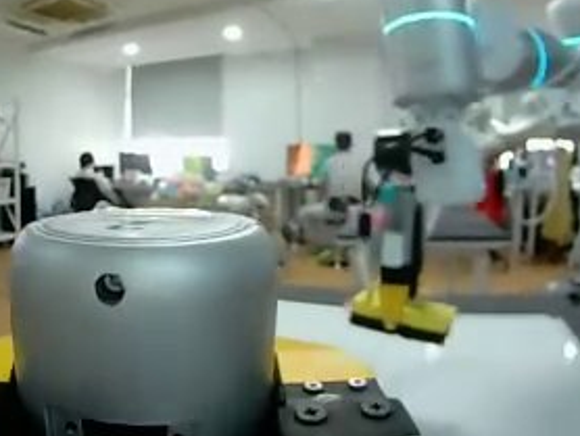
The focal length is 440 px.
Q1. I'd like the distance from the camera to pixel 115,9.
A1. Roughly 393.6 centimetres from the viewpoint.

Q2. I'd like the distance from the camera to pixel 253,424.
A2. Roughly 8.2 centimetres from the viewpoint.

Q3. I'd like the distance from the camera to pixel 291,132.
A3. Roughly 525.7 centimetres from the viewpoint.

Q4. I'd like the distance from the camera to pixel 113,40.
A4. Roughly 453.4 centimetres from the viewpoint.

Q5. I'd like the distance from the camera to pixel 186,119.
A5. Roughly 538.9 centimetres from the viewpoint.

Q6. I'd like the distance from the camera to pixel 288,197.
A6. Roughly 516.1 centimetres from the viewpoint.

